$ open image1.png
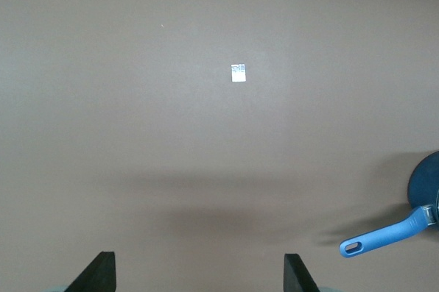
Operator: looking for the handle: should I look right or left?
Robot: Right.
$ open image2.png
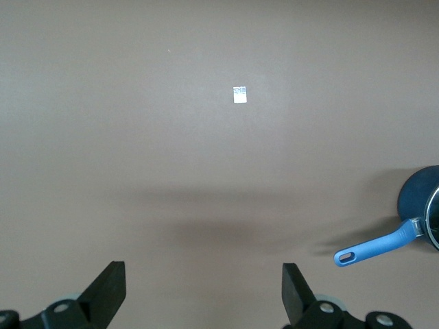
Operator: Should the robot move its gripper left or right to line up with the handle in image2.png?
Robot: Right.
